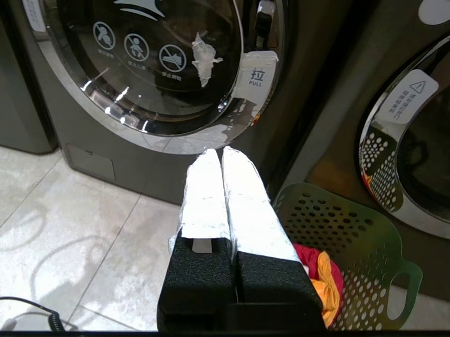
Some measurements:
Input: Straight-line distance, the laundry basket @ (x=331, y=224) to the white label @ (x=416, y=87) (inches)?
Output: 16.5
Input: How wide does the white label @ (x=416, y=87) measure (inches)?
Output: 2.2
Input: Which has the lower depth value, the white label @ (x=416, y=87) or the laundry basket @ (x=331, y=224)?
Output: white label
